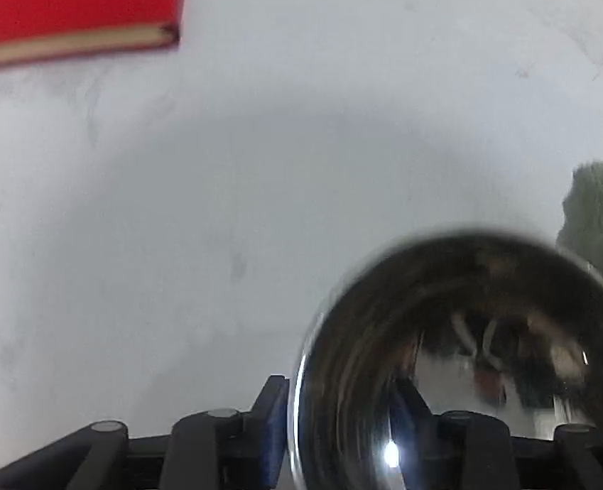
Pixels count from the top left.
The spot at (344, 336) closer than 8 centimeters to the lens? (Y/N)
N

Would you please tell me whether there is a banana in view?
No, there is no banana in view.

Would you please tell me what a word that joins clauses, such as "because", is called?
A conjunction.

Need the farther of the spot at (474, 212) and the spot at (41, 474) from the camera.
the spot at (474, 212)

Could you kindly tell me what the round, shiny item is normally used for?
Holding or mixing food.

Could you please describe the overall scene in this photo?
A shiny metal bowl sits on a pale, slightly marked surface, with black gripper fingers at the bottom edge of the view. Part of a red object with a cream-coloured edge shows in the top left corner, and something dull green is partly visible at the right.

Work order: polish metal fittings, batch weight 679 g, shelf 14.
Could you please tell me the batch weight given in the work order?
The batch weight is 679 g.

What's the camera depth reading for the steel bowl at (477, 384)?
15.2 centimeters

